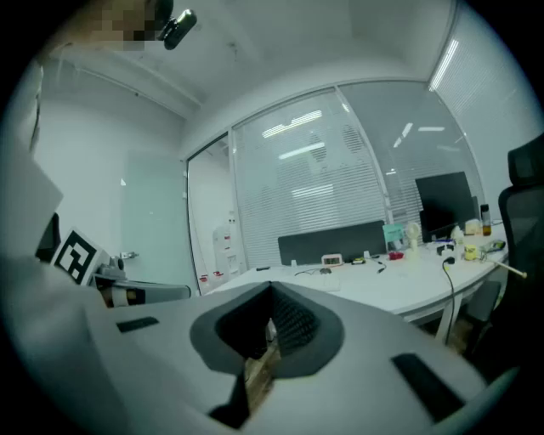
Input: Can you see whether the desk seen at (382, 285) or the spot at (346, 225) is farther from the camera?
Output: spot at (346, 225)
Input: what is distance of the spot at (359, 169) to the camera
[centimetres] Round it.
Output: 87
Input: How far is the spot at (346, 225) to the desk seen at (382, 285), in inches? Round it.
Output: 21
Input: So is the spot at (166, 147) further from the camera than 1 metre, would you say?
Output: yep
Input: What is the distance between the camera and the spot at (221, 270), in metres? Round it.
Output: 2.11
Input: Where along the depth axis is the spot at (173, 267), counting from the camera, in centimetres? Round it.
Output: 130
